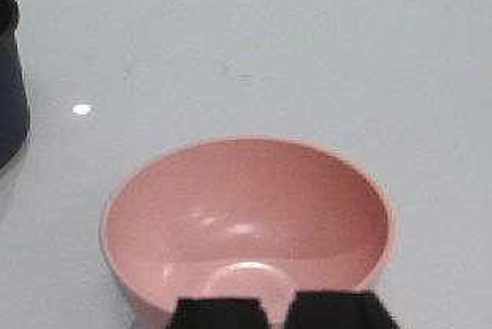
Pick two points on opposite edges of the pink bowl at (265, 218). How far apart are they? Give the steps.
Real span ≈ 13.3 cm
Opposite edges: (100, 233), (391, 237)
Apparent span = √((391 - 100)² + (237 - 233)²) = 291 px
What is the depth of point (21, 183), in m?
0.48
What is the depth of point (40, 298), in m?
0.40
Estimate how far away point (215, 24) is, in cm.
67.8
